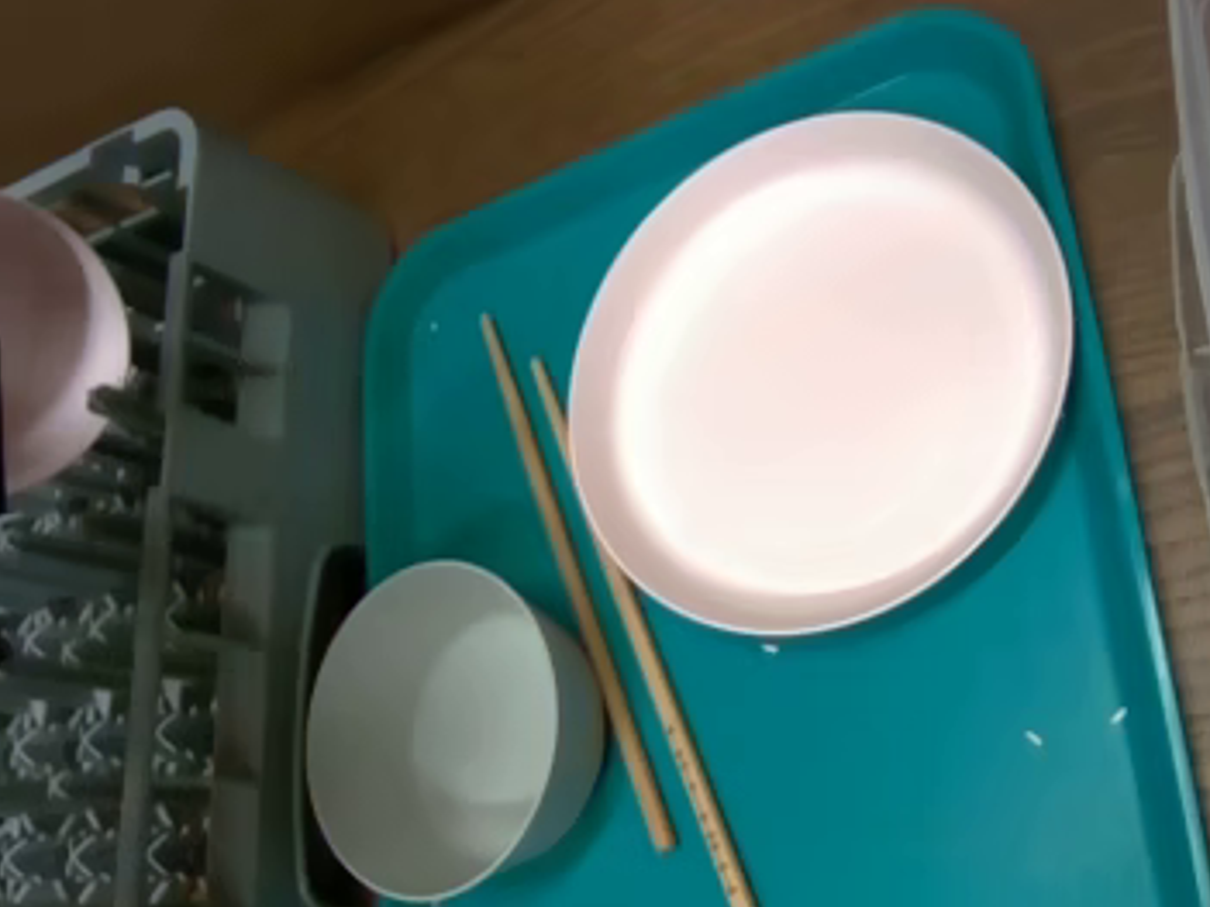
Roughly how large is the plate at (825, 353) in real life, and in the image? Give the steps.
Actual size ≈ 18.3 cm
Edge pixels: (822, 118), (822, 629)
Size in the image = 629 - 118 = 511 px
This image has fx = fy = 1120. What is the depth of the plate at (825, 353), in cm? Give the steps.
Distance from the camera = focal length · actual size / size in the image = 1120 · 18.3 / 511 = 40.1 cm
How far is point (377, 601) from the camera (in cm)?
42.4
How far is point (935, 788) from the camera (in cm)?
35.6
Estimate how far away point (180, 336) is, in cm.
42.6
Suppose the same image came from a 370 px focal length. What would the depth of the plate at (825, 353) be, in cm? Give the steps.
Distance from the camera = focal length · actual size / size in the image = 370 · 18.3 / 511 = 13.3 cm
